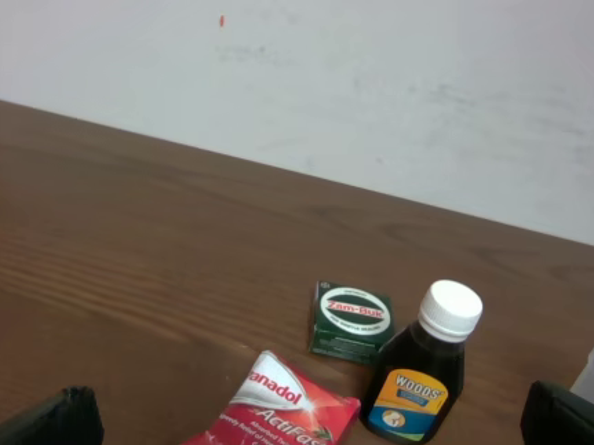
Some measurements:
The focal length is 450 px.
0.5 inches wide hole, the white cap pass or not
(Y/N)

N

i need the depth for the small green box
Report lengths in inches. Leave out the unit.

13.2

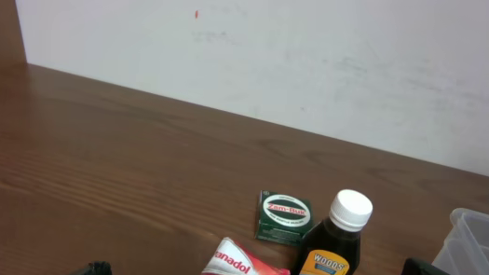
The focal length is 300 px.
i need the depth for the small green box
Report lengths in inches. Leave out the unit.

13.2

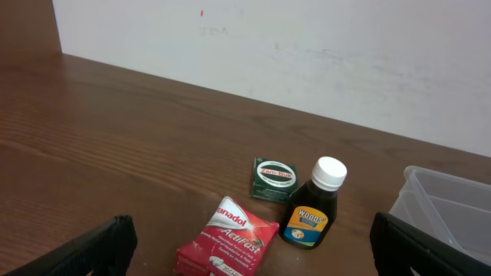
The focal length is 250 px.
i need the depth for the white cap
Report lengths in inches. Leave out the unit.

9.1

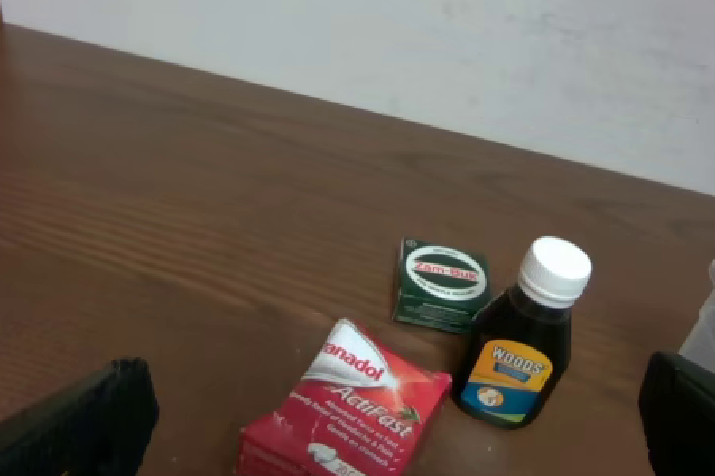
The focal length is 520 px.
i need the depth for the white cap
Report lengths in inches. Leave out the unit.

9.1

